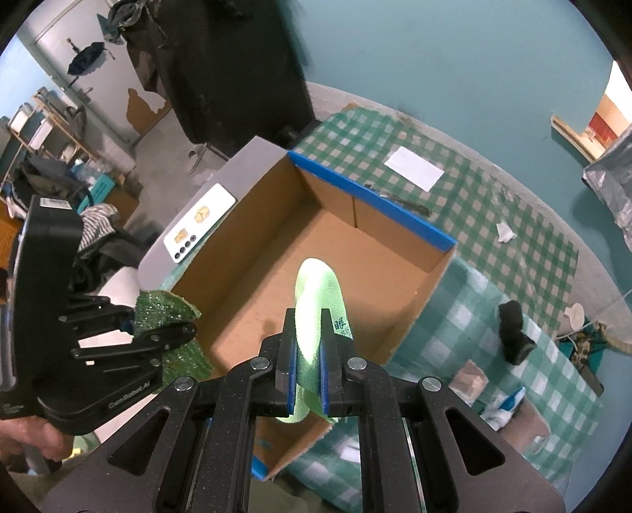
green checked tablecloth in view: yes
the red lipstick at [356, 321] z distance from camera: not in frame
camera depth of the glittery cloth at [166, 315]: 15 cm
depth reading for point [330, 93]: 95 cm
